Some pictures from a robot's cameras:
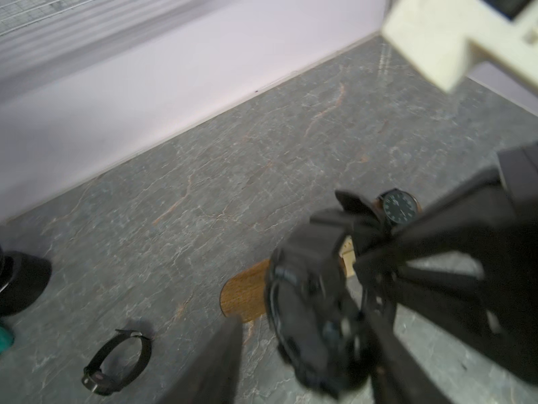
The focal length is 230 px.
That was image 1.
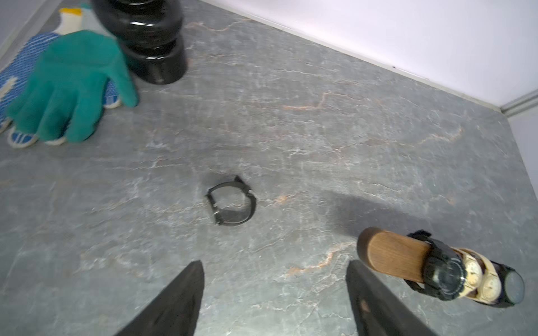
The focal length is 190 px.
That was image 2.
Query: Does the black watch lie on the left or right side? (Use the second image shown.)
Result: Right
